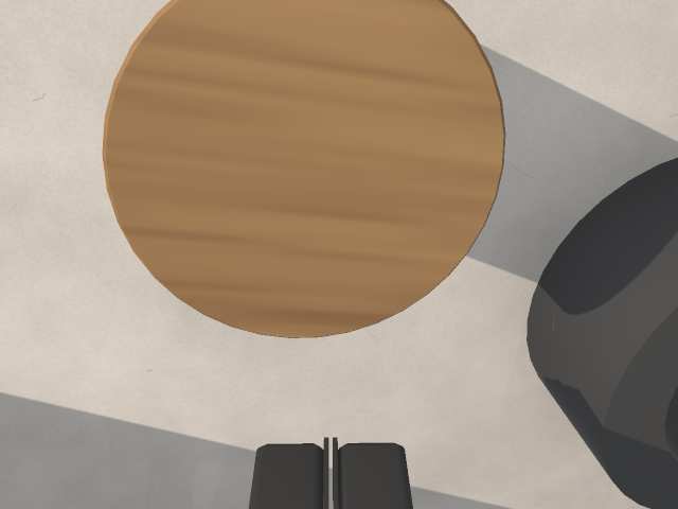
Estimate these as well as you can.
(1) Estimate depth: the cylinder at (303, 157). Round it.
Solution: Approx. 7 cm.
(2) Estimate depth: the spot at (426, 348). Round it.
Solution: Approx. 19 cm.
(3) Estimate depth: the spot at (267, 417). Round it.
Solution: Approx. 20 cm.
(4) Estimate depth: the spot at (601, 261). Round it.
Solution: Approx. 16 cm.
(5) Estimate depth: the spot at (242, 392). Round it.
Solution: Approx. 19 cm.
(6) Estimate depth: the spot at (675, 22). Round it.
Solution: Approx. 15 cm.
